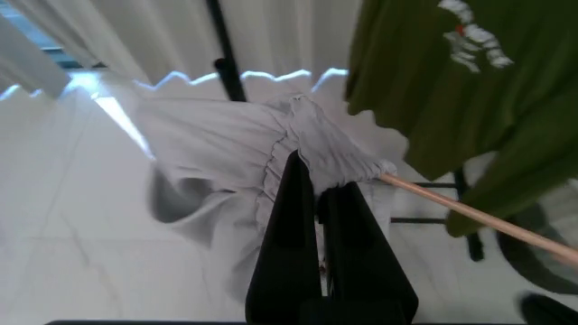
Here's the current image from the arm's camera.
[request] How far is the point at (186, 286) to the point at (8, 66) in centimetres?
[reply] It's about 129.7 cm.
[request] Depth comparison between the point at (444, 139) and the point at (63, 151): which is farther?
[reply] It would be the point at (63, 151).
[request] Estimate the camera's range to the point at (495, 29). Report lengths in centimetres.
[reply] Depth: 39.8 cm.
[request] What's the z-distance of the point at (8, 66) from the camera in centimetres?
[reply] 131.6 cm or so.
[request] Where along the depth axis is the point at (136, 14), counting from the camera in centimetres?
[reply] 118.8 cm, roughly.
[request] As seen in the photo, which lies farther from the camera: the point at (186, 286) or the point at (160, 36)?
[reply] The point at (160, 36) is the farther one.
